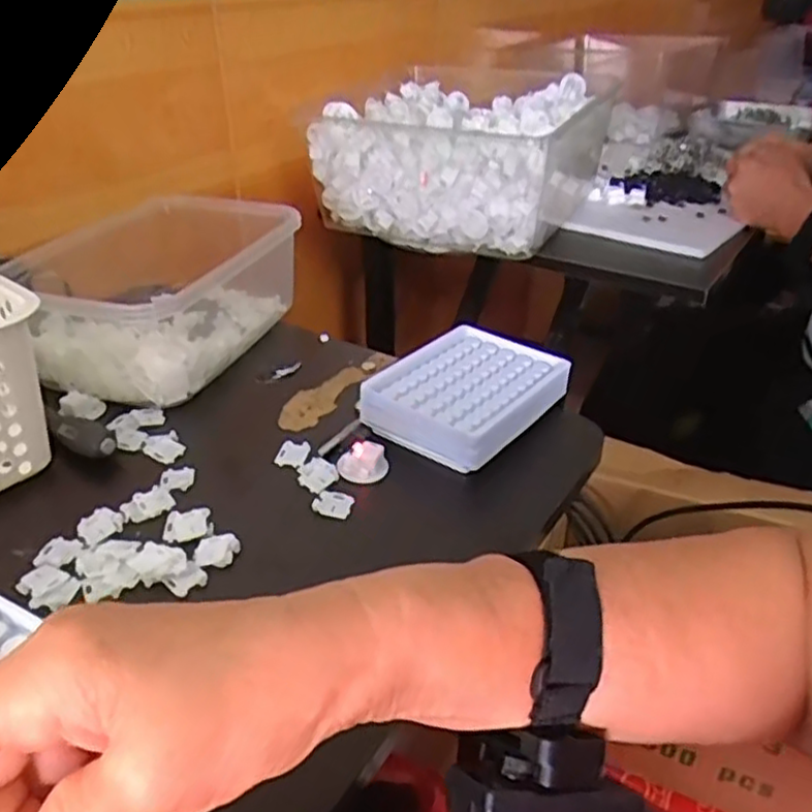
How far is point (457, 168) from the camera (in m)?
0.783
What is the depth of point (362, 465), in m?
0.466
